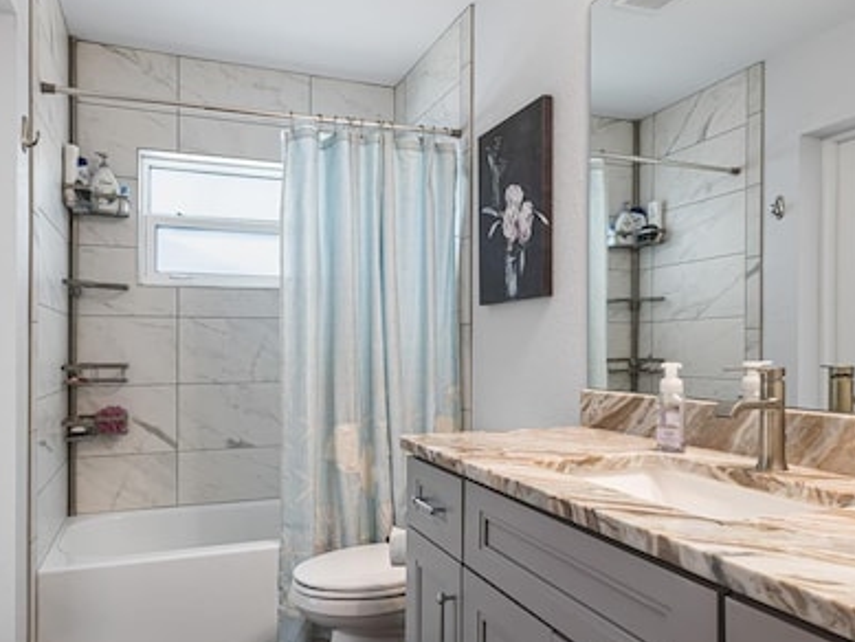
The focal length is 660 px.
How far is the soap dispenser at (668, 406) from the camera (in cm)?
142.1
